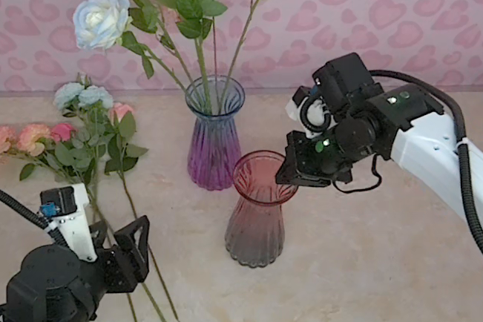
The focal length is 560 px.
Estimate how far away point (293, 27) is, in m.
1.144
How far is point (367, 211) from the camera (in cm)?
103.9
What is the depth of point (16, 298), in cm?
52.0
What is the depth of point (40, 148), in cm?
109.6
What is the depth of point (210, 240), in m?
1.007
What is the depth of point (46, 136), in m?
1.107
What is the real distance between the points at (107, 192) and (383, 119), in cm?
61.4
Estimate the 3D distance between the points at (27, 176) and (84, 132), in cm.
14.4
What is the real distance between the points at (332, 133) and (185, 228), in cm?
39.0
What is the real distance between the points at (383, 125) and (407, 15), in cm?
59.9
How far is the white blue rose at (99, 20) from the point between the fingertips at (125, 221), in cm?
26.5
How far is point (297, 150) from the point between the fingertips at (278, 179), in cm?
10.7
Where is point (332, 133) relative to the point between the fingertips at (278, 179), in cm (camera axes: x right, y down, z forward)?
5.7, -6.9, -11.5
